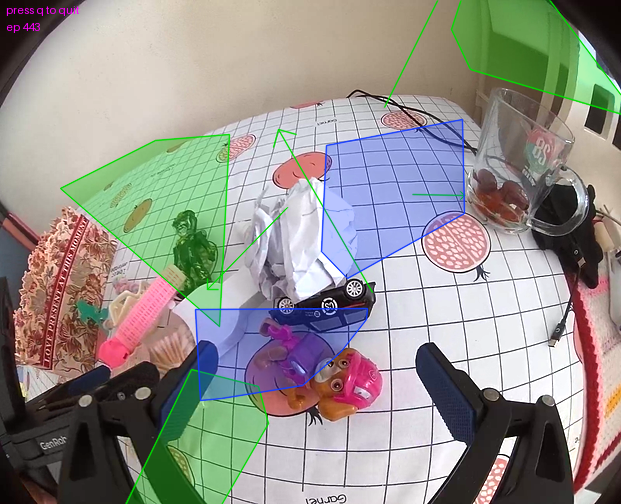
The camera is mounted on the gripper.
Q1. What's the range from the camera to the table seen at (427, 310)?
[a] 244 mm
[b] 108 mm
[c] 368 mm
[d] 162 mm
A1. [d] 162 mm

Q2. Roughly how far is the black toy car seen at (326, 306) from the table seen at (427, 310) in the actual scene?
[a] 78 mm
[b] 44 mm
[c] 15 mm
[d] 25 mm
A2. [a] 78 mm

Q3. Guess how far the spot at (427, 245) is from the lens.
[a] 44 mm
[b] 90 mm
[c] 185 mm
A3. [c] 185 mm

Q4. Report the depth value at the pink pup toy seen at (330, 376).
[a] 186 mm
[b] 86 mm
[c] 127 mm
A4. [c] 127 mm

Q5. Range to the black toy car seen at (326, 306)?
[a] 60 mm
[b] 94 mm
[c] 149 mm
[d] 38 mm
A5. [c] 149 mm

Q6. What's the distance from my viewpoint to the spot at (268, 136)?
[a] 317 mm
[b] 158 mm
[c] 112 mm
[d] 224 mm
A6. [a] 317 mm

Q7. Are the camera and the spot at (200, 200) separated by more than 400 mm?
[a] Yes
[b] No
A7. [b] No

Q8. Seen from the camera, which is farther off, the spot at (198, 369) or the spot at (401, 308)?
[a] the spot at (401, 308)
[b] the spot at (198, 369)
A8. [a] the spot at (401, 308)

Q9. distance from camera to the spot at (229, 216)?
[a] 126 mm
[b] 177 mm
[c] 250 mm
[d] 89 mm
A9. [c] 250 mm

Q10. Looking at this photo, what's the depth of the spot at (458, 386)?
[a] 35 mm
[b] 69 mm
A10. [b] 69 mm

